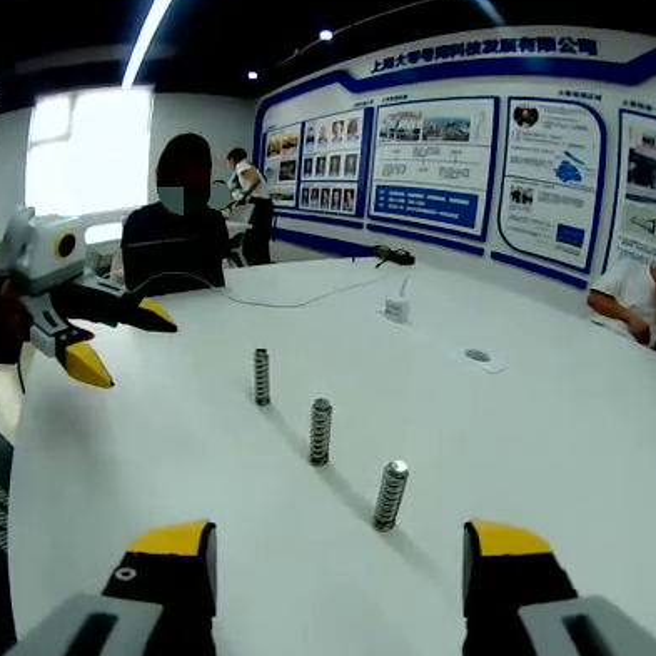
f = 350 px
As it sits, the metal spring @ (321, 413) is 0.056 m tall.
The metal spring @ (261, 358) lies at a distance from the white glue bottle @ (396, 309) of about 0.320 m.
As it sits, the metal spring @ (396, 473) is 0.058 m tall.
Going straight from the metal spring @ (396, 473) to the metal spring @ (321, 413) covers 0.079 m.
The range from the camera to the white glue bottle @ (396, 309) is 0.585 m.
